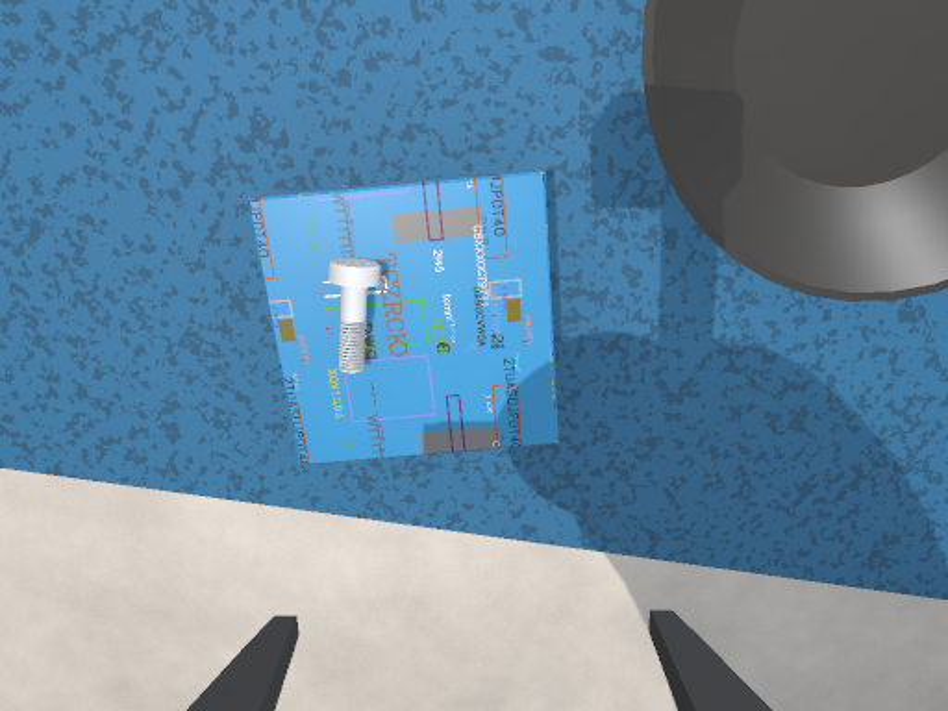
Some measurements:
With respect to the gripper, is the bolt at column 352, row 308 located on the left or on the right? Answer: Left, I think.
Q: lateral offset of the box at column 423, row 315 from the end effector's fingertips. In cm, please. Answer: That's 1.5 centimeters left.
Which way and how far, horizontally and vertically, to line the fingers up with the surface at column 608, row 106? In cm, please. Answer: Move 4.6 centimeters right and 9.1 centimeters up to align with the surface at column 608, row 106.
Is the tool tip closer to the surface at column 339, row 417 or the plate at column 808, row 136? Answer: The answer is the surface at column 339, row 417.
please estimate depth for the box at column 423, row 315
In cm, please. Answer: It's roughly 20.1 centimeters from the lens.
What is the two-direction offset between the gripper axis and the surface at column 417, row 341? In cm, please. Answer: Just 1.7 centimeters left and 1.9 centimeters up.
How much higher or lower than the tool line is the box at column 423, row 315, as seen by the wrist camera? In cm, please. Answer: About 2.7 centimeters up.
